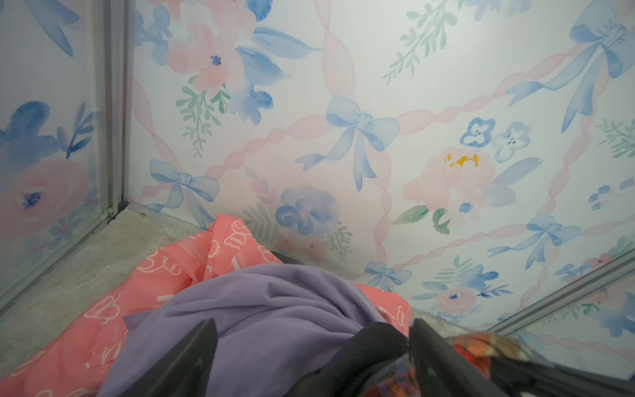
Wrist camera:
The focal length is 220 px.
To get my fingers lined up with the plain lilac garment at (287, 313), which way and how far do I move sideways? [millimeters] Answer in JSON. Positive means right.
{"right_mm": -22}
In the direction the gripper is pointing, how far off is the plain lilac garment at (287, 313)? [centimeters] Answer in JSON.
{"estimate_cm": 8.9}
